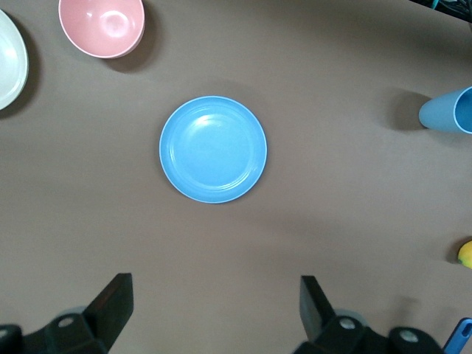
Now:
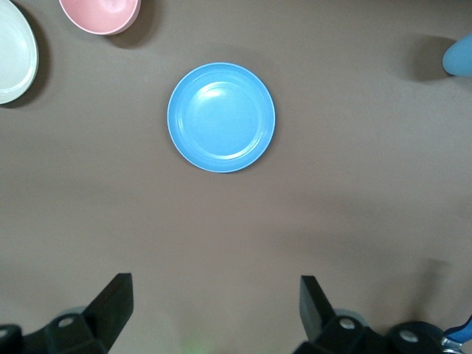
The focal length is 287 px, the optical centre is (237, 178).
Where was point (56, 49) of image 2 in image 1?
[48, 65]
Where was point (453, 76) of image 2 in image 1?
[427, 128]
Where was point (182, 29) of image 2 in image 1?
[182, 60]
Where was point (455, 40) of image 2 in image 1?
[430, 98]
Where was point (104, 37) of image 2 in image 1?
[101, 60]
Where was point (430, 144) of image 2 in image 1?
[406, 188]
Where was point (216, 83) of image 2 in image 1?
[211, 115]
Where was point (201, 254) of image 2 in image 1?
[181, 284]
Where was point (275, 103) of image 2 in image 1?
[267, 140]
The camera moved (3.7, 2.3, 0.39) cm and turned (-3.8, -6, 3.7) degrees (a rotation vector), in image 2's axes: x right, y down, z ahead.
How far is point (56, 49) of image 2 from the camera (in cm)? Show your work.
In image 1: (48, 65)
Lens distortion: small
With the camera's turn undone = (48, 65) rotated by (3.8, 6, -3.7) degrees = (77, 61)
Parallax in x = 77 - 56 = 21 px
Pixels from centre = 77 - 237 = -160 px
Depth = (focal length * move right - pixels from centre * move ahead) / parallax = (287 * 3.7 - (-160) * 0.39) / 21 = (1061.9 - (-62.4)) / 21 = 1124.3 / 21 = 53.5 cm
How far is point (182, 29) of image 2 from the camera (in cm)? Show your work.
In image 1: (182, 60)
Lens distortion: small
With the camera's turn undone = (182, 60) rotated by (3.8, 6, -3.7) degrees = (203, 42)
Parallax in x = 203 - 182 = 21 px
Pixels from centre = 203 - 237 = -34 px
Depth = (focal length * move right - pixels from centre * move ahead) / parallax = (287 * 3.7 - (-34) * 0.39) / 21 = (1061.9 - (-13.26)) / 21 = 1075.16 / 21 = 51.2 cm
